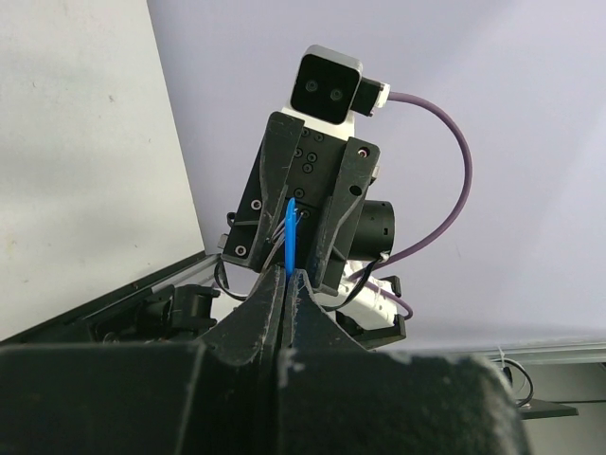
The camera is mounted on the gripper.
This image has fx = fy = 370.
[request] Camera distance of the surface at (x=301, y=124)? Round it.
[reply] 9 in
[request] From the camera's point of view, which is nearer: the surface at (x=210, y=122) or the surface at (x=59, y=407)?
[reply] The surface at (x=59, y=407)
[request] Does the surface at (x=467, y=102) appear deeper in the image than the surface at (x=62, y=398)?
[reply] Yep
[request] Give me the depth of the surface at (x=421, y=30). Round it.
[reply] 28 in
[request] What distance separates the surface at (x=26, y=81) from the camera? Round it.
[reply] 20 in
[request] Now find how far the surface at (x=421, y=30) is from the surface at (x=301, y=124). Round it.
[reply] 24 in
